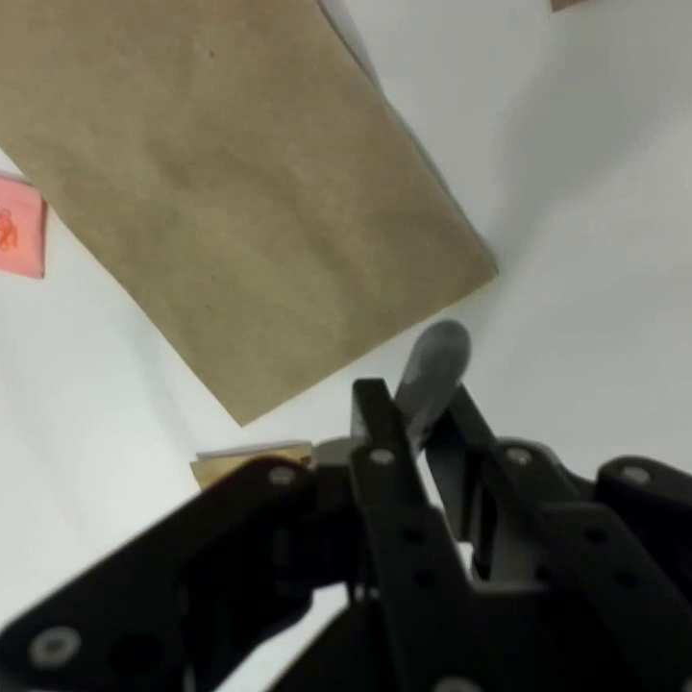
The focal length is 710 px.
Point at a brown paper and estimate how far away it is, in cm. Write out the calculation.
Location: (189, 116)
Endpoints: (84, 245), (342, 44)
Span in pixels = sqrt((342 - 84)^2 + (245 - 44)^2) = 327 px
Actual span: about 10.3 cm
Depth = focal length * actual span / span in pixels = 710 * 10.3 / 327 = 22.4 cm
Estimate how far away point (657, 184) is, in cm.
19.9
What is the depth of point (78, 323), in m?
0.252
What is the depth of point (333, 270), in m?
0.224
